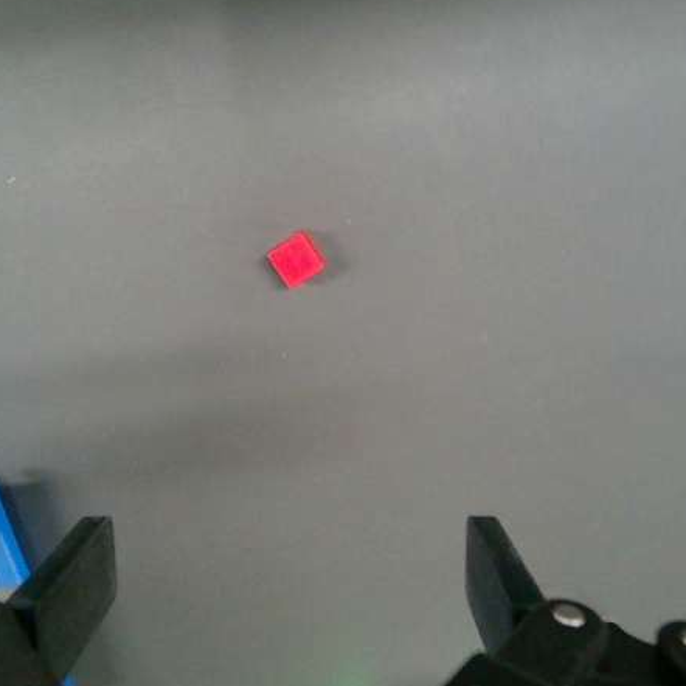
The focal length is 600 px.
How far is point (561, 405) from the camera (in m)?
0.579
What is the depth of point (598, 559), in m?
0.620
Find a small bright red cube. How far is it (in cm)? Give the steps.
Position in the image: (294, 258)
Edges: (284, 241), (308, 277)
Span in pixels = √((308 − 284)² + (277 − 241)²) = 43 px
True span ≈ 3.8 cm
Distance from the camera = focal length × true span / span in pixels = 600 × 3.8 / 43 = 53.0 cm
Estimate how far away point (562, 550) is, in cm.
61.8
